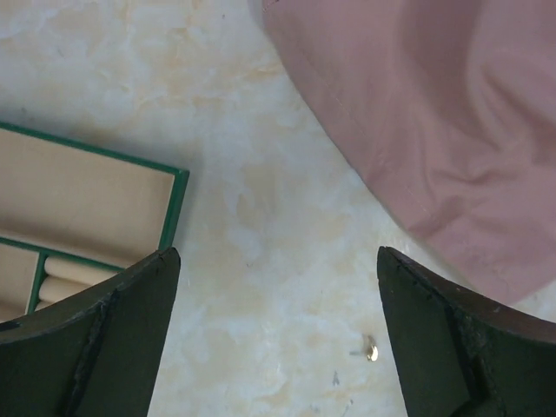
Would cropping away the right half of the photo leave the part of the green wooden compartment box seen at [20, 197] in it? yes
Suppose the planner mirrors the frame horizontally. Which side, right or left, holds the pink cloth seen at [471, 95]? left
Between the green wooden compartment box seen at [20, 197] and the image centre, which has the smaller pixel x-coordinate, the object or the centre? the object
